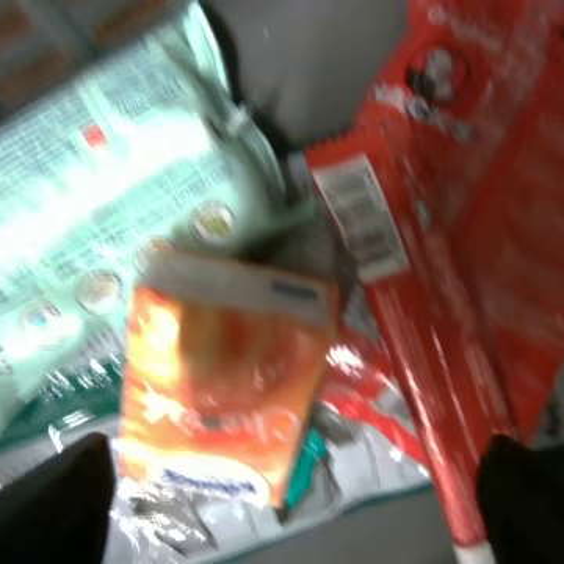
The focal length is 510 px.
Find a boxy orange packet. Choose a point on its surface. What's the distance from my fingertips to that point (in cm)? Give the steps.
Where the fingertips would meet: pixel (287, 462), depth ~ 9.5 cm
Boxy orange packet: pixel (234, 320), depth ~ 12.4 cm
Forward = object depth - fingertip depth = 12.4 - 9.5 = 2.9 cm
Right of the fingertips ~ -1.3 cm
Down from the fingertips ~ -2.4 cm
Distance = sqrt(forward**2 + right**2 + down**2) = sqrt(2.9**2 + (-1.3)**2 + (-2.4)**2) = 4.0 cm
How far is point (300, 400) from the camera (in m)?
0.13
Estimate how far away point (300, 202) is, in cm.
17.1
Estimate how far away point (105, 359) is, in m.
0.17
